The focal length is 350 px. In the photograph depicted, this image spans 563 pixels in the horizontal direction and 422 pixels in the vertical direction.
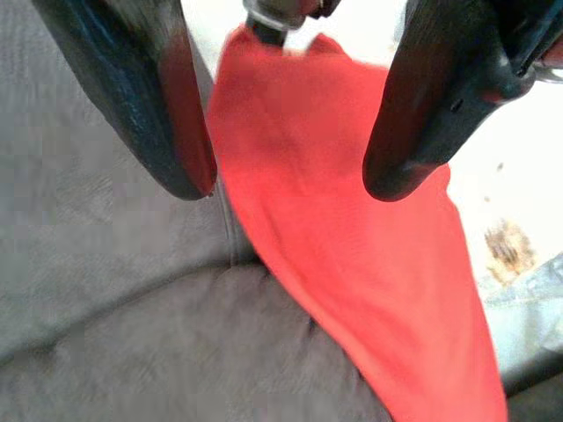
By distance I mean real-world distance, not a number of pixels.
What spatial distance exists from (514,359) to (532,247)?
0.30 metres

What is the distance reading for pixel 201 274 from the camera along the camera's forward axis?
22.7 cm

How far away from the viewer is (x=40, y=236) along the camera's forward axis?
206 mm

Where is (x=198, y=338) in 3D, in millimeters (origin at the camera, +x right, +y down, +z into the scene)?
(-45, 70, 186)

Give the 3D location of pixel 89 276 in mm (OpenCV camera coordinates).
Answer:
(-123, 43, 220)

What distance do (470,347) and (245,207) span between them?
0.489 feet

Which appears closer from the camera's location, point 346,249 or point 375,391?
point 346,249

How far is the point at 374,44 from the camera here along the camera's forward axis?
0.65 m

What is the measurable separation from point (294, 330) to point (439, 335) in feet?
0.25

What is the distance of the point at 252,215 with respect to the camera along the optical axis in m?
0.18

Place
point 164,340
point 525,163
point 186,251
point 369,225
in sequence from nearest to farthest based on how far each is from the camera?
point 369,225 → point 164,340 → point 186,251 → point 525,163

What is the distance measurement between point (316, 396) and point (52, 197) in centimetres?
18.3

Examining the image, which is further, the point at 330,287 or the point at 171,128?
the point at 330,287

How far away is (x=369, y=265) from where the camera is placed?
16.1cm

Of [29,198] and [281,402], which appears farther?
[29,198]

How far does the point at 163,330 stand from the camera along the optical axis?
0.641 feet

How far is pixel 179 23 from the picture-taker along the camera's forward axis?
64 mm

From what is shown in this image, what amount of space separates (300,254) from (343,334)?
0.05 metres

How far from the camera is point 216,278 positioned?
220 millimetres

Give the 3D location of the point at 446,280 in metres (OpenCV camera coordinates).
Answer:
(0.084, 0.037, 0.178)

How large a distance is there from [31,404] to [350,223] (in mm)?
191

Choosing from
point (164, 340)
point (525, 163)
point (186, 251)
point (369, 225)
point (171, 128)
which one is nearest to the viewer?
point (171, 128)

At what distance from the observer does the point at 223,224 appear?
0.24 m
